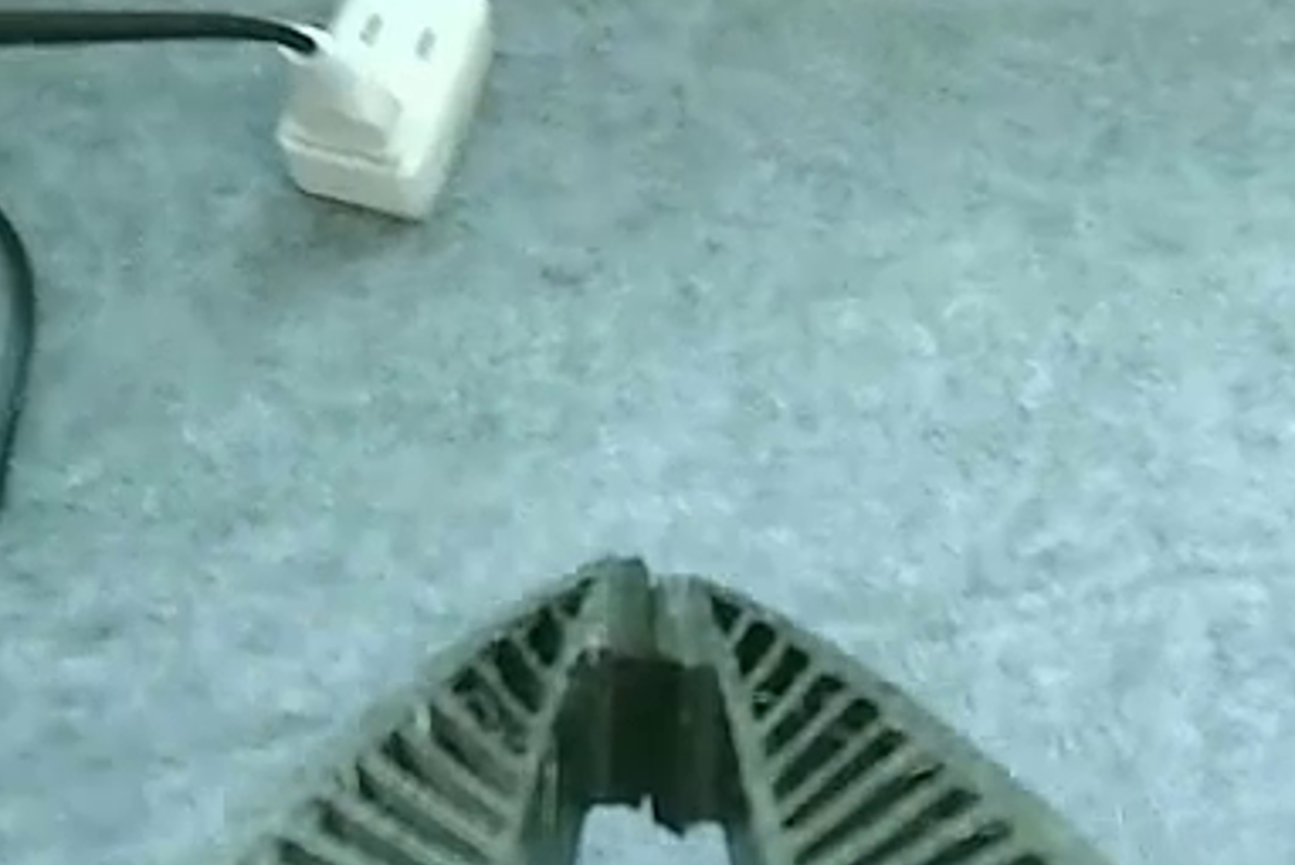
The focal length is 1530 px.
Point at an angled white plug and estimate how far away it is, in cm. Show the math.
Pixel: (381, 106)
Edge pixels: (300, 57), (473, 104)
Apparent size = sqrt((473 - 300)^2 + (104 - 57)^2) = 179 px
Physical size ≈ 3.8 cm
Depth = focal length * physical size / apparent size = 1530 * 3.8 / 179 = 32.5 cm
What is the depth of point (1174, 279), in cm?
33.8
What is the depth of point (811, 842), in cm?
9.3
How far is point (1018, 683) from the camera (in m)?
0.29
